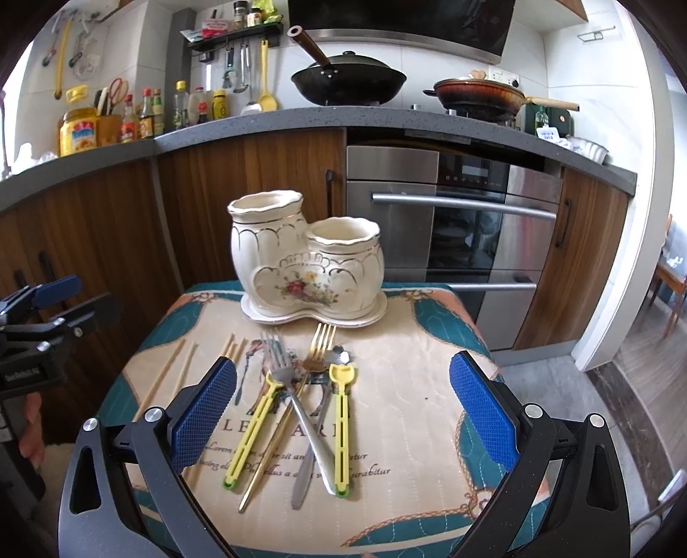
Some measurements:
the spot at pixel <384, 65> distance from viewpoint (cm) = 55
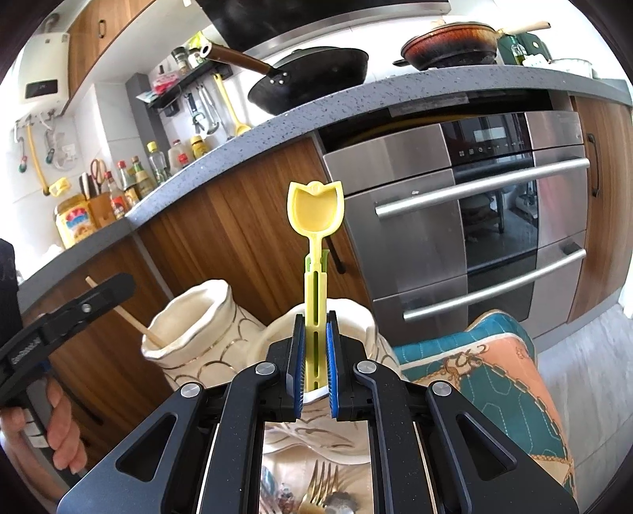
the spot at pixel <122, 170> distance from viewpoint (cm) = 61
